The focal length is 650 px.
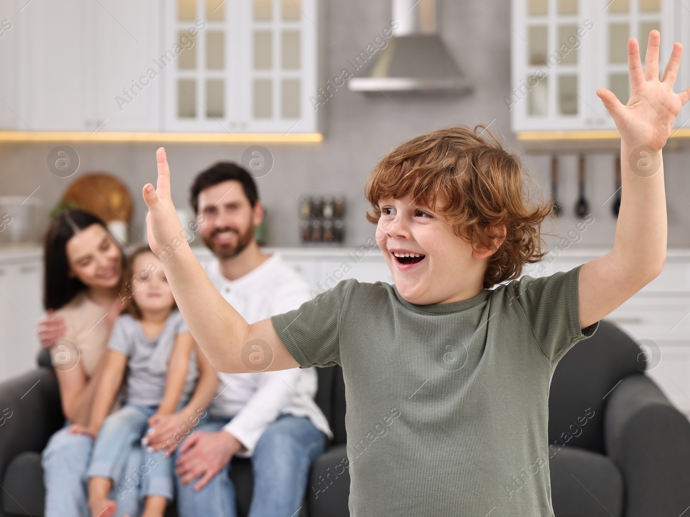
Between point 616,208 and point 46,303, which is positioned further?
point 616,208

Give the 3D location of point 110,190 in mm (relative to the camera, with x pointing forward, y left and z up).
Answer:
(3827, 1371, 398)

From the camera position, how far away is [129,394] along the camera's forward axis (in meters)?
1.77

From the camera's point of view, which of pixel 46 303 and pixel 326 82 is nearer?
pixel 46 303

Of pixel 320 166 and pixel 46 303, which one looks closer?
pixel 46 303

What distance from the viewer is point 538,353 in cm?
78

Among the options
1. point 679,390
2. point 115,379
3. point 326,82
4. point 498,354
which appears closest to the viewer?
point 498,354

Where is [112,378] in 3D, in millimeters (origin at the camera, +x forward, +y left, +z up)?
(1740, 618, -320)

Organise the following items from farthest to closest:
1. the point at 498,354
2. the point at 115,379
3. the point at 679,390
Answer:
the point at 679,390 → the point at 115,379 → the point at 498,354

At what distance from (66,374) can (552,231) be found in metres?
1.39

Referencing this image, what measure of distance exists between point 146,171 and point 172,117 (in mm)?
527

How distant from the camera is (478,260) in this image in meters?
0.83

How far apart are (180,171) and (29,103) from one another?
857 mm

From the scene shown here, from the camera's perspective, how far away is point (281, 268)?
1.86 meters

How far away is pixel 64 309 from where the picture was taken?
185 centimetres

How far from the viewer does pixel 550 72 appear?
3.24m

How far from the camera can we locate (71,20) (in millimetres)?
3441

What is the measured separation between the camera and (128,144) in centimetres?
387

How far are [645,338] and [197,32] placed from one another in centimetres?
274

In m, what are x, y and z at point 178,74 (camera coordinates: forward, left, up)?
(3.46, 0.88, 0.97)

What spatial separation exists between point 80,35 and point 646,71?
340 centimetres

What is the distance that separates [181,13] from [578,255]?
7.81ft

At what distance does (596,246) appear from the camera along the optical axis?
3514 mm
